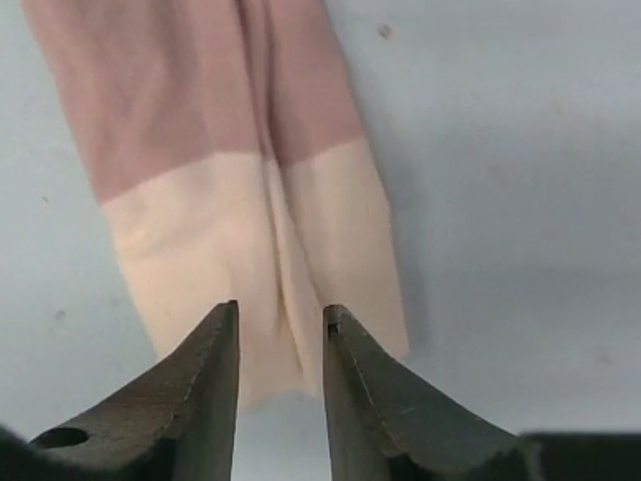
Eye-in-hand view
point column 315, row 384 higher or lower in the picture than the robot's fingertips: lower
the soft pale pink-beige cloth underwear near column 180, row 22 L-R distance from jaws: left by 3.1 cm
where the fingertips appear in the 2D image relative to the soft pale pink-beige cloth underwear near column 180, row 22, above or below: below
